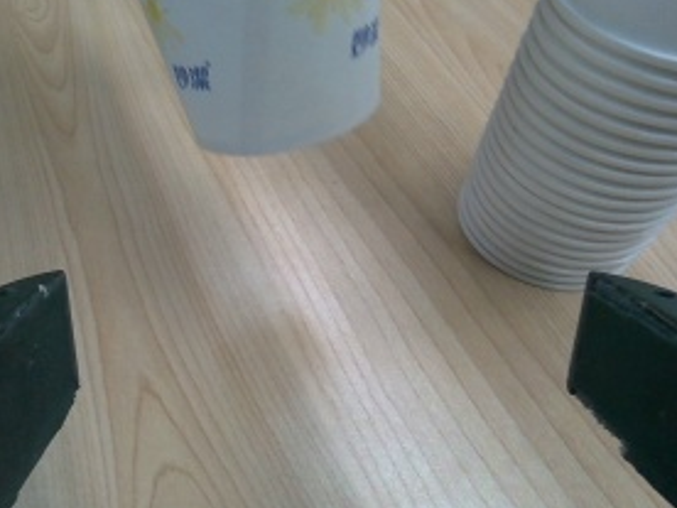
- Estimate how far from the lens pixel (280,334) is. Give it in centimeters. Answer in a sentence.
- The z-distance from the camera to pixel (280,334) is 19.4 centimeters.
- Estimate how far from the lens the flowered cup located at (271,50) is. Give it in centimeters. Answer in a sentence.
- The z-distance from the camera to the flowered cup located at (271,50) is 11.6 centimeters.
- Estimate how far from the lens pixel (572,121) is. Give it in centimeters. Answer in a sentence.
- The z-distance from the camera to pixel (572,121) is 16.7 centimeters.
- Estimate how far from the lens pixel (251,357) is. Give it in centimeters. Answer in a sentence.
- The z-distance from the camera to pixel (251,357) is 18.7 centimeters.
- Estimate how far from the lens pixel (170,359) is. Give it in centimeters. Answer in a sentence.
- The z-distance from the camera to pixel (170,359) is 18.3 centimeters.
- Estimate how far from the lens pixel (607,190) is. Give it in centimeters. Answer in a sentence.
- The z-distance from the camera to pixel (607,190) is 17.7 centimeters.
